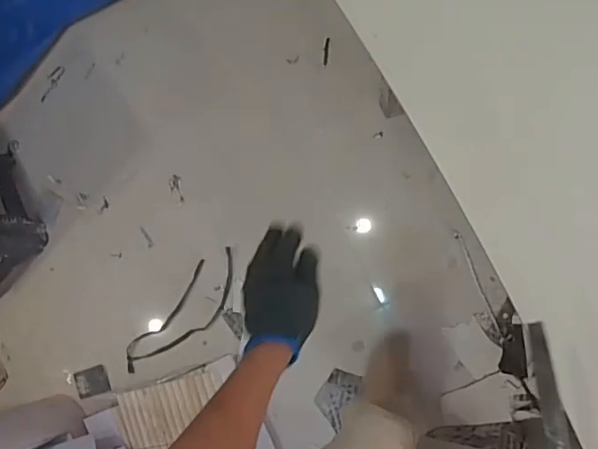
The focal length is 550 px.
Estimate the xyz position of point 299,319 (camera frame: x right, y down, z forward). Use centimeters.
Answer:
(0.0, 10.3, 59.9)

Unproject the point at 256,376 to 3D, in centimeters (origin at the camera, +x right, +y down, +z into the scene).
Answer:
(-4.3, 14.8, 52.6)

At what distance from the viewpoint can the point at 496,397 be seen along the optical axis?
43.39 inches

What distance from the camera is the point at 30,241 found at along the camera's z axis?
137.5 centimetres

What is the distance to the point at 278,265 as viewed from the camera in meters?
0.632

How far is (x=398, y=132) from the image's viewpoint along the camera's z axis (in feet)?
3.994

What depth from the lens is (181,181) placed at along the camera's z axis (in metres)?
1.330

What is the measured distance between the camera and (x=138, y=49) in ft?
4.599

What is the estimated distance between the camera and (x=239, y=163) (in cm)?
127.8

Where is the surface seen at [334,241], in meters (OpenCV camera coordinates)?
(0.079, 0.037, 1.237)

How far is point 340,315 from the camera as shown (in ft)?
4.002

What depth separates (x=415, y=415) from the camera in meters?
1.054
